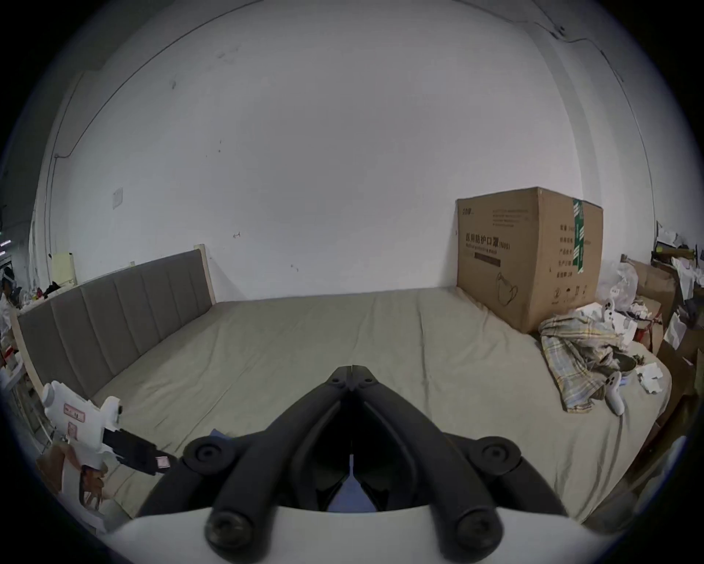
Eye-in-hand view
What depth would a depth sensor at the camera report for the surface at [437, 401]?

37.7 centimeters.

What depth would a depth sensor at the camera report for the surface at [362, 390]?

8.3 centimeters.

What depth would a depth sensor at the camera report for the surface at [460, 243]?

104.2 centimeters.

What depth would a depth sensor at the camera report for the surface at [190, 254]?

92.9 centimeters.

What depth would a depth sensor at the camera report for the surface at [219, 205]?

100.8 centimeters.

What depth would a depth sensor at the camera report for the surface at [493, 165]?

92.8 centimeters.

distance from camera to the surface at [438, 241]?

107.0 centimeters.

